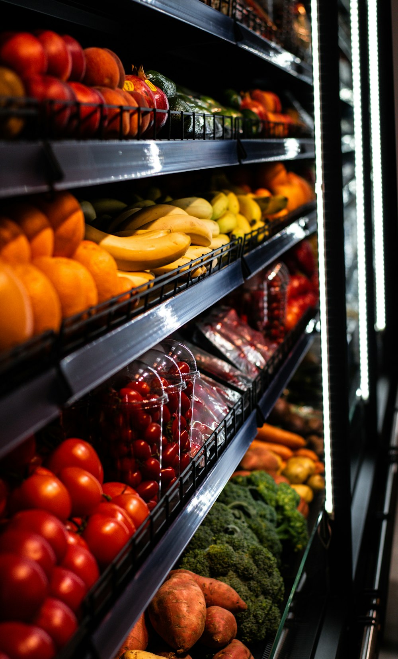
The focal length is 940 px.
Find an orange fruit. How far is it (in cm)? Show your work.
Location: (40, 298)
Edge pixels: (26, 263), (54, 331)
Apparent size = √((54 − 26)² + (331 − 263)²) = 74 px
Real size ≈ 7.9 cm
Distance = focal length × real size ÷ apparent size = 940 × 7.9 ÷ 74 = 100.4 cm
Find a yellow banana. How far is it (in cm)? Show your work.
Location: (141, 248)
Edge pixels: (85, 238), (184, 252)
Apparent size = √((184 − 85)² + (252 − 238)²) = 100 px
Real size ≈ 13.9 cm
Distance = focal length × real size ÷ apparent size = 940 × 13.9 ÷ 100 = 130.7 cm
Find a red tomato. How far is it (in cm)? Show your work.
Location: (42, 495)
Edge pixels: (12, 491), (70, 499)
Apparent size = √((70 − 12)² + (499 − 491)²) = 59 px
Real size ≈ 6.9 cm
Distance = focal length × real size ÷ apparent size = 940 × 6.9 ÷ 59 = 109.9 cm
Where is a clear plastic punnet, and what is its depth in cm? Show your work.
Location: (133, 429)
Edge pixels: (131, 364), (151, 508)
Apparent size = √((151 − 131)² + (508 − 364)²) = 145 px
Real size ≈ 19.9 cm
Distance = focal length × real size ÷ apparent size = 940 × 19.9 ÷ 145 = 129.0 cm
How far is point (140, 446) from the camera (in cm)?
128.5
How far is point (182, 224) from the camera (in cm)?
149.9
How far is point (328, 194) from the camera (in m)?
1.88
